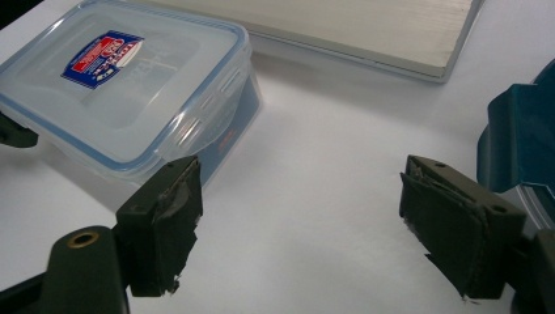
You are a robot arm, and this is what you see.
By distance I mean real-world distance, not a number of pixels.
Question: From the spot at (317, 247), how far is the spot at (60, 217)?
Answer: 203 mm.

Question: What's the camera's distance to the spot at (423, 35)?
Answer: 223 mm.

Question: How far would I have to move to get from the spot at (268, 234) to the spot at (423, 35) in a straight line?
Answer: 194 mm.

